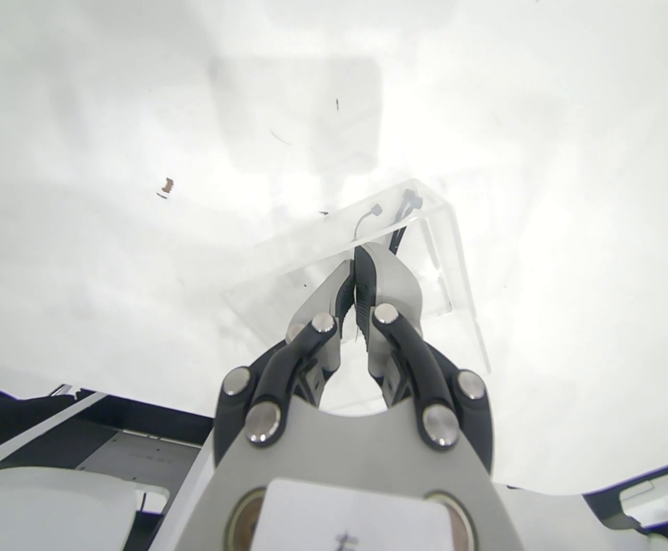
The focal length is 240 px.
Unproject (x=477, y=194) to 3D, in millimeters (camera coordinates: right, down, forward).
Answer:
(59, -30, 111)

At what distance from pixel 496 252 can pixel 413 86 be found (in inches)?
3.58

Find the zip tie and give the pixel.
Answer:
(398, 232)

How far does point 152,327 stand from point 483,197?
214 millimetres

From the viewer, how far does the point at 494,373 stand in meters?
0.18

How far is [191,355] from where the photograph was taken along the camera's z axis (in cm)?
16.7

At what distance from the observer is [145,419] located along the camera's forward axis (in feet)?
1.48

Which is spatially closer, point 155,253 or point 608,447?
point 155,253

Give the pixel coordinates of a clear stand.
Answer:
(442, 218)

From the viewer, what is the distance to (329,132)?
9.8 centimetres

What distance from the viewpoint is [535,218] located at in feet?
0.38

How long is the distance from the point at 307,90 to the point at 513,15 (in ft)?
0.25

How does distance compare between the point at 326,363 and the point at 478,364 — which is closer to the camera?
the point at 326,363

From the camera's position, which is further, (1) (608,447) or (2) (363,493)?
(1) (608,447)

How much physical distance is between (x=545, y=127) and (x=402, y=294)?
0.302ft

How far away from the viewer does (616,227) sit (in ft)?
0.39

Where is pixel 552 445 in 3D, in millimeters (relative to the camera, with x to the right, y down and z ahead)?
(197, 187, 231)

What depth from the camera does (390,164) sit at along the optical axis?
0.343ft

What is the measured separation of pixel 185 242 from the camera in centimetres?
12.4
